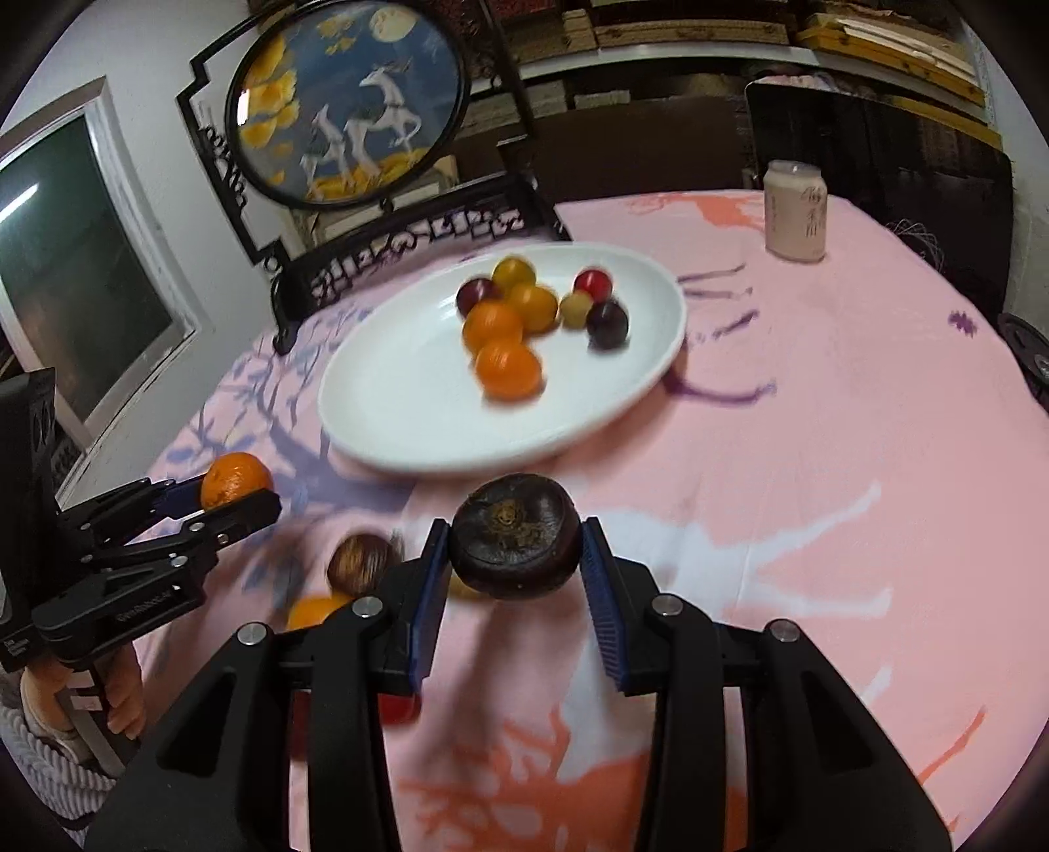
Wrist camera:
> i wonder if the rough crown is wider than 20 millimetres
yes
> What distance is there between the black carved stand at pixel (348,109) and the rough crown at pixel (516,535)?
500 millimetres
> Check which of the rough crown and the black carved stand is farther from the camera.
the black carved stand
